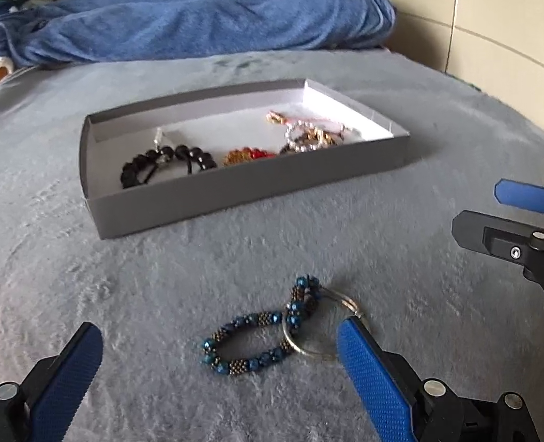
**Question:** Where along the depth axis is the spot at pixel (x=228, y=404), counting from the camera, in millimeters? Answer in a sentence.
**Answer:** Measured from the camera, the spot at pixel (x=228, y=404) is 124 millimeters away.

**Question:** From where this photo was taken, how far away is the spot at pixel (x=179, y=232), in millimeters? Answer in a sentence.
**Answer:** The spot at pixel (x=179, y=232) appears at a camera distance of 210 millimeters.

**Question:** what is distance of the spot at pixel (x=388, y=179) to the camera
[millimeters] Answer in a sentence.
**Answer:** The depth of the spot at pixel (x=388, y=179) is 287 millimeters.

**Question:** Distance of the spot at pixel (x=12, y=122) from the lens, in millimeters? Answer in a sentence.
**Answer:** The spot at pixel (x=12, y=122) appears at a camera distance of 388 millimeters.

